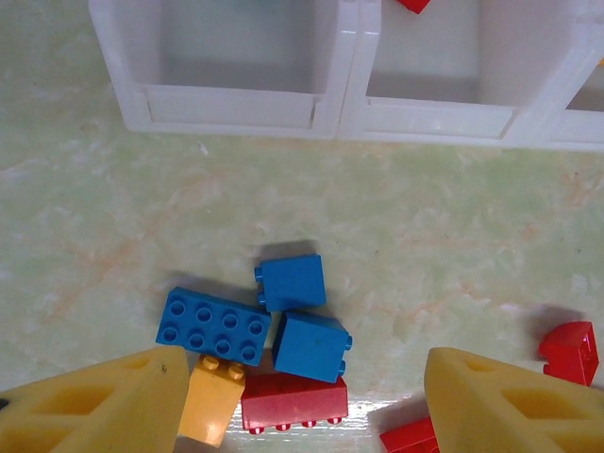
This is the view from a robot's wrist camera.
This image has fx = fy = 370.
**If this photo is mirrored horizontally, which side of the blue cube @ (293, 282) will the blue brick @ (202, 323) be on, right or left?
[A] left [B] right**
B

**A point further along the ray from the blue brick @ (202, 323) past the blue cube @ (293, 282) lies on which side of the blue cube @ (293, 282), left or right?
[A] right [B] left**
A

